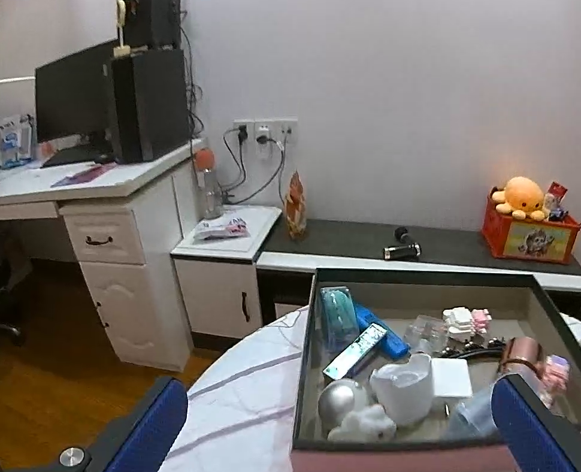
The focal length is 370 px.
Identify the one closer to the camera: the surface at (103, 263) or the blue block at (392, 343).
The blue block at (392, 343)
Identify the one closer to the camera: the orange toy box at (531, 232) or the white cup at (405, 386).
The white cup
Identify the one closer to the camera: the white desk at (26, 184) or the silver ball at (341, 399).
The silver ball
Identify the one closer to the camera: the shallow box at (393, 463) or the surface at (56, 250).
The shallow box at (393, 463)
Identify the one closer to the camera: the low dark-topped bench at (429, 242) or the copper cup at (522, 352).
The copper cup
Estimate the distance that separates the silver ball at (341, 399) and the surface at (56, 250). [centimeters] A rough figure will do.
218cm
